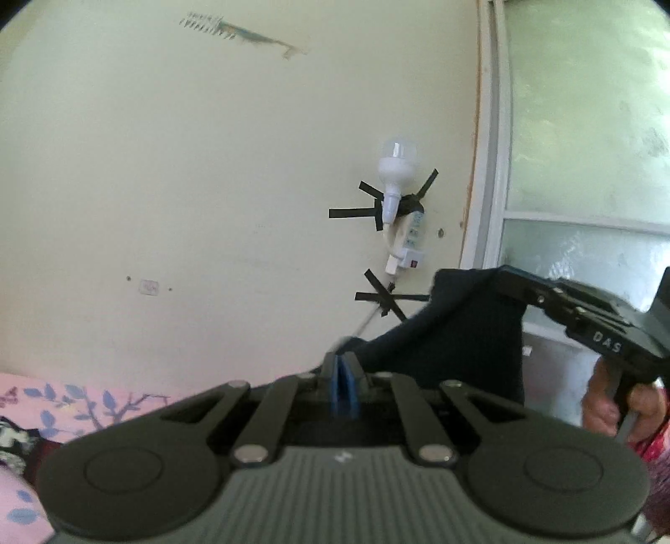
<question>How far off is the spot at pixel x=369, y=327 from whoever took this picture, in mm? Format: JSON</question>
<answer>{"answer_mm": 705}</answer>
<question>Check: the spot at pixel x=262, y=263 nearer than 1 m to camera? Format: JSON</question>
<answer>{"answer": true}</answer>
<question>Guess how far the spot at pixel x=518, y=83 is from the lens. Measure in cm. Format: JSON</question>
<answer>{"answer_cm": 74.6}</answer>
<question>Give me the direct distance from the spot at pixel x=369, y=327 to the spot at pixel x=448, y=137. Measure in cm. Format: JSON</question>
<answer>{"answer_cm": 54.7}</answer>
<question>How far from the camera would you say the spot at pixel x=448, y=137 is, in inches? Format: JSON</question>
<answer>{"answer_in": 29.2}</answer>
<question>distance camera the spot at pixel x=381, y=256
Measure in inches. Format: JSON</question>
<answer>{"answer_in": 27.0}</answer>
